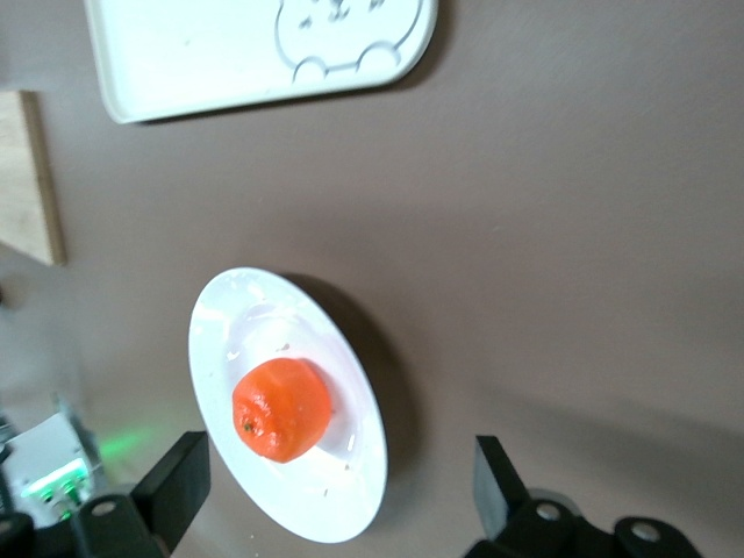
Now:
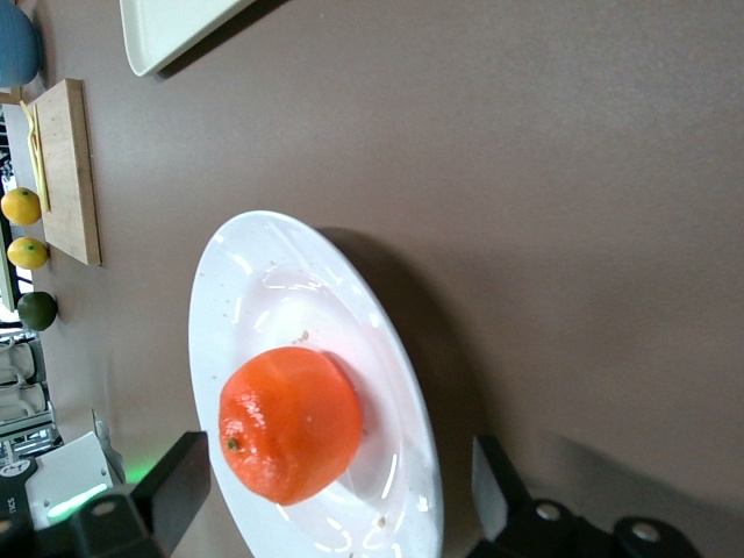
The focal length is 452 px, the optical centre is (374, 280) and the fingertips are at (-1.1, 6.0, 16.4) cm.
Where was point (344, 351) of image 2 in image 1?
[316, 359]
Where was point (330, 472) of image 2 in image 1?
[313, 439]
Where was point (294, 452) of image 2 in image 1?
[291, 430]
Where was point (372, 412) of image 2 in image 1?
[337, 398]
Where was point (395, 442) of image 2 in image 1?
[354, 417]
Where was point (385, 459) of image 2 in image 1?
[347, 427]
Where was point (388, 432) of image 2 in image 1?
[349, 410]
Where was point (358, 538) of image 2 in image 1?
[331, 479]
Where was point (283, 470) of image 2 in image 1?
[284, 441]
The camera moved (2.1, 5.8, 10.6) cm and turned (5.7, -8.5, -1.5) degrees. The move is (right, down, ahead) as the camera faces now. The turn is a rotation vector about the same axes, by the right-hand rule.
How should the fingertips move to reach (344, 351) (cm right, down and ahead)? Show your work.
Match in image 1: (316, 359)
Lens distortion: small
With the camera's turn undone = (316, 359) rotated by (-5.7, 8.5, 1.5) degrees = (380, 405)
Parallax in y = 405 − 351 = 54 px
Pixels from centre = 405 − 280 = 125 px
Depth = (focal length × move down − pixels from centre × move ahead) ÷ parallax = (452 × 5.8 − 125 × 10.6) ÷ 54 = (2621.6 − 1325) ÷ 54 = 1296.6 ÷ 54 = 24.0 cm
Right of the camera = (x − centre x) × depth ÷ focal length = (344 − 374) × 24.0 ÷ 452 = -1.6 cm
Down from the camera = (y − centre y) × depth ÷ focal length = (351 − 280) × 24.0 ÷ 452 = 3.8 cm
From the fingertips = (right, down, depth) − fingertips = (-1.6, 3.8, 24.0) − (-1.1, 6.0, 16.4) = (-0.5, -2.2, 7.6) cm
Between the fingers? no
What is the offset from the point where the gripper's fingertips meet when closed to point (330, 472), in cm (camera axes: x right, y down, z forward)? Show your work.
Match in image 1: (313, 439)
Lens distortion: small
With the camera's turn undone = (313, 439) rotated by (-5.7, 8.5, 1.5) degrees = (374, 489)
Parallax in x = 374 − 330 = 44 px
Pixels from centre = 374 − 374 = 0 px
Depth = (focal length × move right − pixels from centre × move ahead) ÷ parallax = (452 × 2.1 − 0 × 10.6) ÷ 44 = (949.2 − 0) ÷ 44 = 949.2 ÷ 44 = 21.6 cm
Right of the camera = (x − centre x) × depth ÷ focal length = (330 − 374) × 21.6 ÷ 452 = -2.1 cm
Down from the camera = (y − centre y) × depth ÷ focal length = (472 − 280) × 21.6 ÷ 452 = 9.2 cm
From the fingertips = (right, down, depth) − fingertips = (-2.1, 9.2, 21.6) − (-1.1, 6.0, 16.4) = (-1.0, 3.2, 5.2) cm
Between the fingers? no
